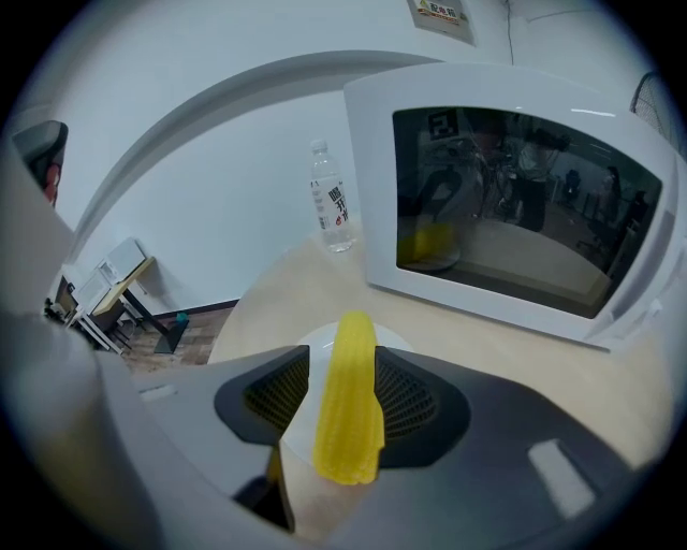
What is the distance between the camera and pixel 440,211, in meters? Approx. 0.137 meters.
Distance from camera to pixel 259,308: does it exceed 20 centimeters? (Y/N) Y.
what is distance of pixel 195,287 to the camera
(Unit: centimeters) Approx. 114.6 centimeters.
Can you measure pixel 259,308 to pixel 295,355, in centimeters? Approx. 21.4 centimeters.
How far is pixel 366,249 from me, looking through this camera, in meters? Approx. 0.212 meters.
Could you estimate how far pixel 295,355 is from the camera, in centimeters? Approx. 8.1 centimeters.
